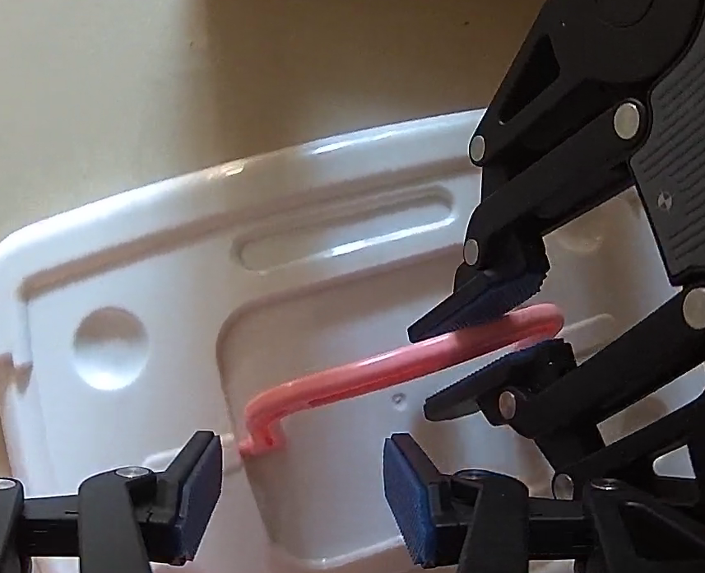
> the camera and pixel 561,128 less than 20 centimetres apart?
yep
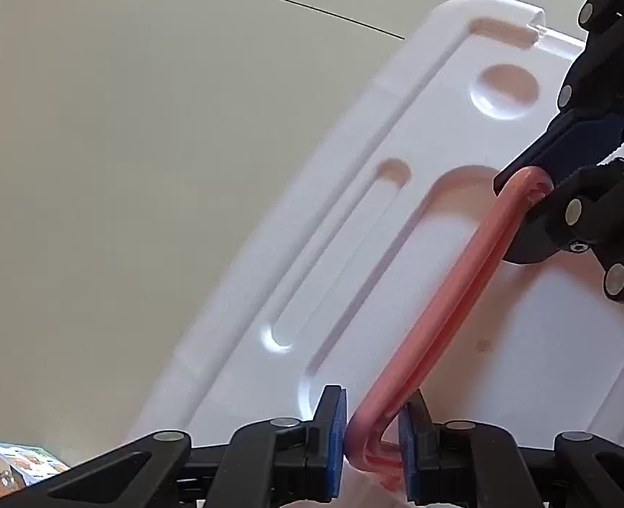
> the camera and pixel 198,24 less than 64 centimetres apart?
yep
